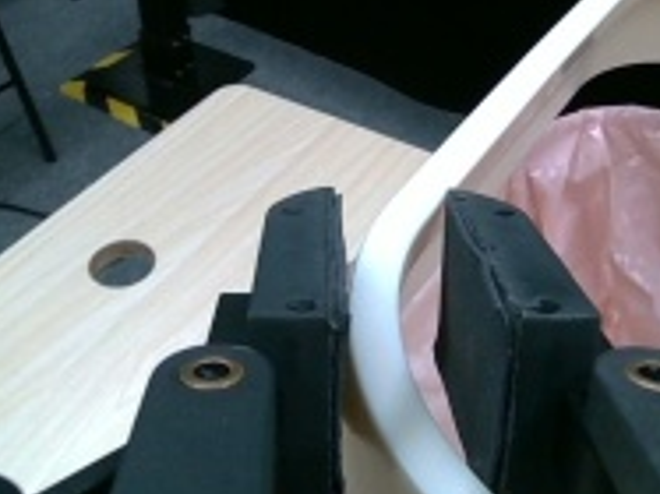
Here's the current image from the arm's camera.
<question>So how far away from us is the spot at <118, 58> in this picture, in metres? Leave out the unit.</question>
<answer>1.90</answer>
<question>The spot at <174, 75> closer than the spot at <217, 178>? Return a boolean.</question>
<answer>false</answer>
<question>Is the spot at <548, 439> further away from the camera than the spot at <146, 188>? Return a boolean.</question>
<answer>false</answer>
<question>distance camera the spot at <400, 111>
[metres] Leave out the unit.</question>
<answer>1.65</answer>
